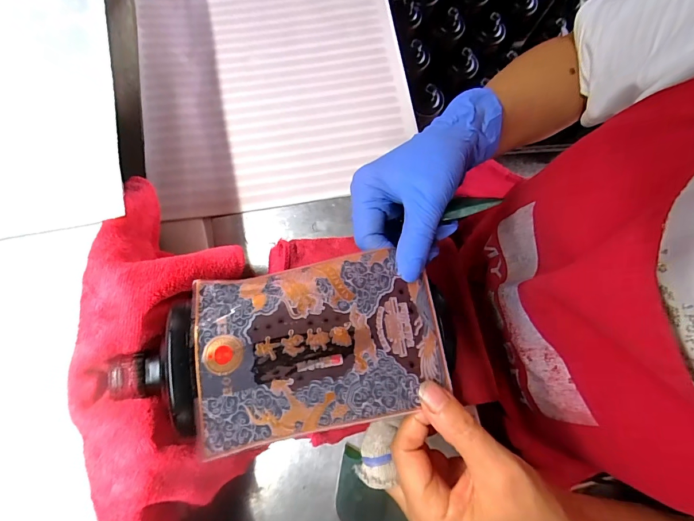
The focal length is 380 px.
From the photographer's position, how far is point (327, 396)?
0.21 m

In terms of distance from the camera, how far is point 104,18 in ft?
0.88

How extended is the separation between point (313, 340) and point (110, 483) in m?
0.12

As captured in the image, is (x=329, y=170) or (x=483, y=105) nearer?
(x=483, y=105)

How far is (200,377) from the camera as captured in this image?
7.45 inches

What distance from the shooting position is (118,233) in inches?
9.36

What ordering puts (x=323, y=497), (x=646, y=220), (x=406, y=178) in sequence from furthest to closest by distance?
(x=323, y=497)
(x=406, y=178)
(x=646, y=220)

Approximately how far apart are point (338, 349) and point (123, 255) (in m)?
0.14

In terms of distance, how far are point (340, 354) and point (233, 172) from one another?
24.9 cm

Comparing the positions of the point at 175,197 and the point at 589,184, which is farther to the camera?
the point at 175,197

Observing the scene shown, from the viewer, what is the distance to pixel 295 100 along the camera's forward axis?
15.69 inches

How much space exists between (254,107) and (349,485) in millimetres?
374

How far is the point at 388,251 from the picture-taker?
0.24 meters

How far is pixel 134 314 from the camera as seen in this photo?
0.21 m

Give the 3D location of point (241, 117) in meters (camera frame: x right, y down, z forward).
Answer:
(-0.111, -0.152, 0.395)

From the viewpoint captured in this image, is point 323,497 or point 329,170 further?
point 329,170

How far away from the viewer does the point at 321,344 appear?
0.689ft

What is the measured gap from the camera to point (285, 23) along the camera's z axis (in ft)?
1.40

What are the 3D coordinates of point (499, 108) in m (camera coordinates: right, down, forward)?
(0.112, -0.112, 0.276)

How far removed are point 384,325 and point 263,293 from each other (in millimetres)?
74

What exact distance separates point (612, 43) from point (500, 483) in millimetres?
306

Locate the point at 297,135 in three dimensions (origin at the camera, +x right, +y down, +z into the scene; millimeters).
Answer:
(-53, -131, 391)

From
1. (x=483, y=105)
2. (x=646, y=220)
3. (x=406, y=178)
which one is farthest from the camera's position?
(x=483, y=105)
